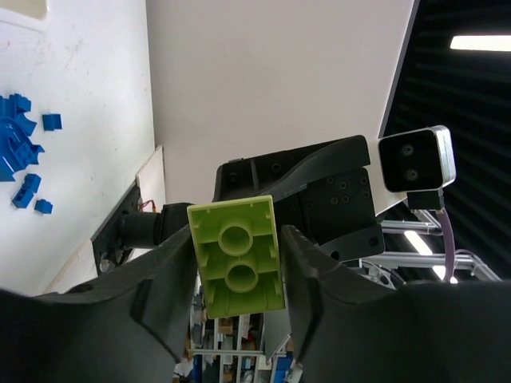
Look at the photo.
remaining TCP advance to the tiny blue lego @ x=43, y=207?
Approx. 99 mm.
Right or left: which way to slide the gripper toward the tiny blue lego @ x=43, y=207?
Left!
depth of the yellow-green plastic brick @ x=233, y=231
It's 131 mm away.
If I wanted my jaws lined up with the yellow-green plastic brick, how far would I slide sideways?
That's 4 mm left.
